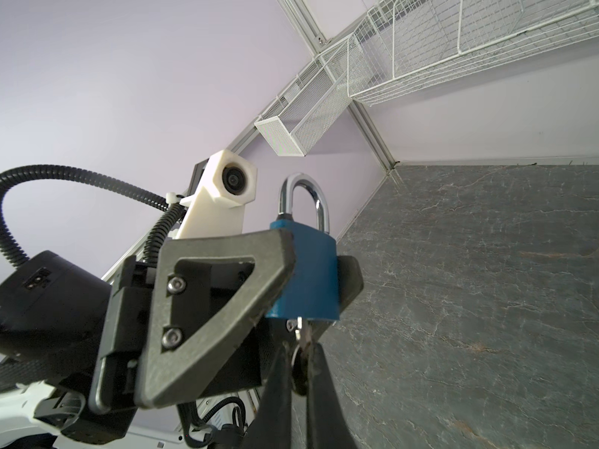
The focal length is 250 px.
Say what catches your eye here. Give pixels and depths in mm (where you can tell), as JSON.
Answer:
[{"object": "small metal key", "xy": [298, 336]}, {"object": "padlock", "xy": [306, 272], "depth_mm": 106}]

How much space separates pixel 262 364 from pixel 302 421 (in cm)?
8.6

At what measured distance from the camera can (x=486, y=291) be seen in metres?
0.421

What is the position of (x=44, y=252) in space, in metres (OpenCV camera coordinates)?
(-0.162, 0.017, 0.158)

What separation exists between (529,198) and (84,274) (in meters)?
0.650

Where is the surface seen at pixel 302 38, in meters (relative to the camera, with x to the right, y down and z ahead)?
(0.008, -0.475, 0.670)

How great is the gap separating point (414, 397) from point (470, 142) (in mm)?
533

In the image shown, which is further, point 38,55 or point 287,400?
point 38,55

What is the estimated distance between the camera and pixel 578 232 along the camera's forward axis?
38.9 cm

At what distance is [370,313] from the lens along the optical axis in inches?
21.19

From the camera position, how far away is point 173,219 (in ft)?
0.557

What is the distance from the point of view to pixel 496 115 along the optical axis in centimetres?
52.0

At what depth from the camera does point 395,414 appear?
0.400 m

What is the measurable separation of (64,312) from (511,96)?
0.693m

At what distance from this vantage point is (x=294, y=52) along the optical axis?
0.667 m

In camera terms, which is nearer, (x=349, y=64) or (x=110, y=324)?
(x=110, y=324)

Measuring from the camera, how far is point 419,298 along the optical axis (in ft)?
1.602

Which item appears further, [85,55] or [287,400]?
[85,55]
